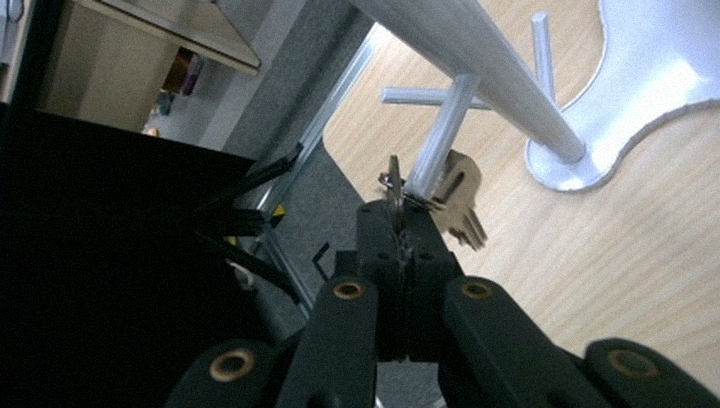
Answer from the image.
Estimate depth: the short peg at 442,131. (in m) 0.09
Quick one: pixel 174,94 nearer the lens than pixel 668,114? Nope
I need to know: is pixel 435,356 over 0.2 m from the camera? Nope
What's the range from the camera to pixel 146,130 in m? 2.35
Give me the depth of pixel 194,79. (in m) 2.10
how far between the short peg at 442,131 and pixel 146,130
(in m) 2.69
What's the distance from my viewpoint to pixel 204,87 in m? 2.01
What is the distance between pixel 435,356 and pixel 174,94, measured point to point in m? 2.55
